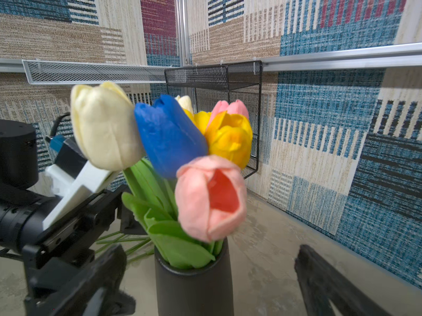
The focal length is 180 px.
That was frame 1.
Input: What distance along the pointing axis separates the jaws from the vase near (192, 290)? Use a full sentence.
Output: Projected onto the approach axis, the distance from the fingertips to the vase near (192, 290) comes to 2.5 cm.
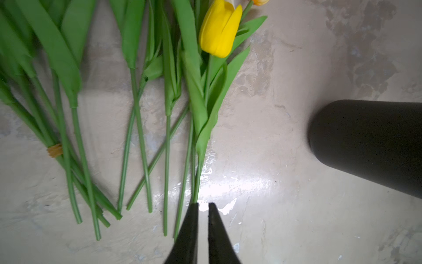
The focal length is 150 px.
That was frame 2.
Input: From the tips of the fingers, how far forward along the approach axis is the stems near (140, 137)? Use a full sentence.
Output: The along-axis distance from the fingertips to the stems near (140, 137) works out to 9.4 cm.
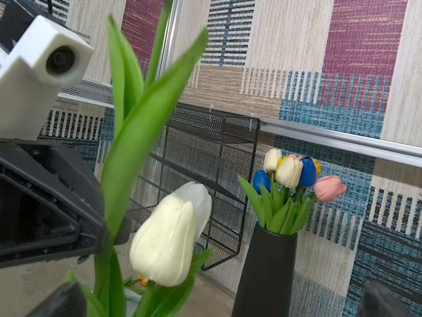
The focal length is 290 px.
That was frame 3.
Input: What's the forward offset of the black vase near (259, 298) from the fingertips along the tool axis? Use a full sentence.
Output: Depth-wise, along the approach, the black vase near (259, 298) lies in front of the fingers by 24.8 cm.
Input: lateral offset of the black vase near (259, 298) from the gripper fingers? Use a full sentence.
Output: Compared with the fingertips, the black vase near (259, 298) sits off to the side by 6.5 cm right.
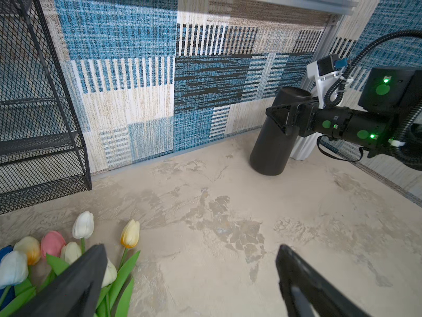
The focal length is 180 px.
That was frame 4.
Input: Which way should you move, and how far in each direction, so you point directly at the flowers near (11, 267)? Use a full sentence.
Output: You point straight at the flowers near (11, 267) after moving 24.6 cm left and 15.8 cm down.
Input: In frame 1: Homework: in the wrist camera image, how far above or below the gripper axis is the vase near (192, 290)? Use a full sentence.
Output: The vertical component of the vase near (192, 290)'s offset from the gripper axis, in the wrist image, is 7.5 cm down.
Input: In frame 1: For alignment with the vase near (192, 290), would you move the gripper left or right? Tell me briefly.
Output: Measured against the claw, the vase near (192, 290) lies left.
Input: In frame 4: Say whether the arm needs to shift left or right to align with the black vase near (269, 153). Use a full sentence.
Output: Compared with the jaws, the black vase near (269, 153) is off to the right.
